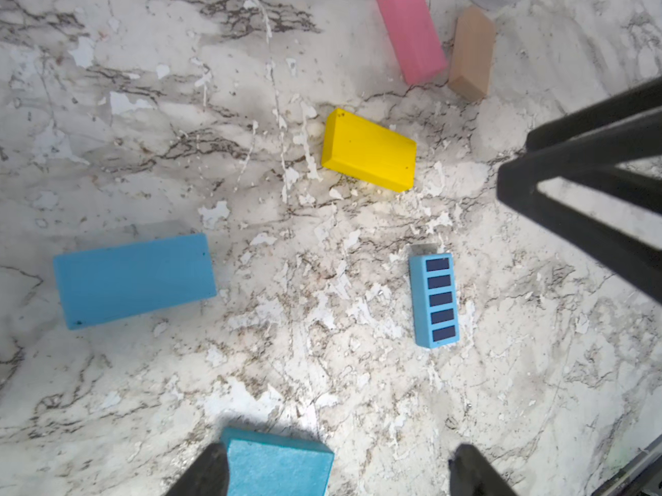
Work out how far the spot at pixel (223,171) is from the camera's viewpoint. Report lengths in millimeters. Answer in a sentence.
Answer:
From the viewpoint of this photo, the spot at pixel (223,171) is 185 millimeters away.
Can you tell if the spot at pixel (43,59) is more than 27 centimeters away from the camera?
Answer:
no
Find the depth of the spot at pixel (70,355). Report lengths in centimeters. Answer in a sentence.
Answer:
Relative to the camera, the spot at pixel (70,355) sits at a depth of 14.9 centimeters.
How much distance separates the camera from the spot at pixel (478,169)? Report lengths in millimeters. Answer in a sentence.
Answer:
The depth of the spot at pixel (478,169) is 280 millimeters.
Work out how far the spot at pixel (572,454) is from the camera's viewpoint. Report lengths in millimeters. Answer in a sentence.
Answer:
The z-distance from the camera to the spot at pixel (572,454) is 321 millimeters.
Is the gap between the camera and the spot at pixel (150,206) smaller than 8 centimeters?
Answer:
no
